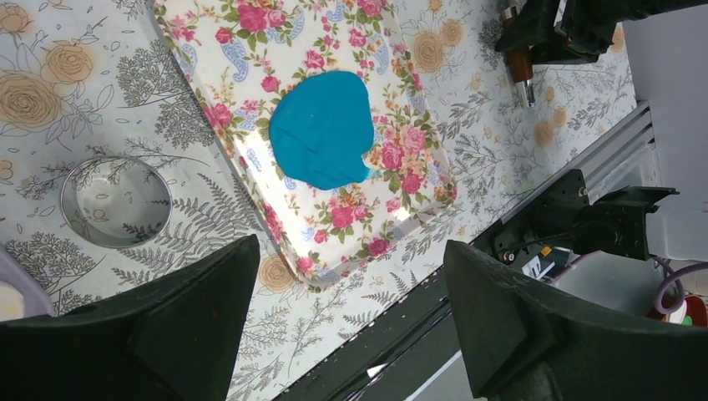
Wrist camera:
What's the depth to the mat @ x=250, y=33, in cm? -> 31.6 cm
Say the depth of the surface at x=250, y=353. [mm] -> 353 mm
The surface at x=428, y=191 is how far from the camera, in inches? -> 16.6 in
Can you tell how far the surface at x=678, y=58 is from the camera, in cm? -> 55.0 cm
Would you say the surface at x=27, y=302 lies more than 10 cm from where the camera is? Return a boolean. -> True
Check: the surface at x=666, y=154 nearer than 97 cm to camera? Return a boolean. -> True
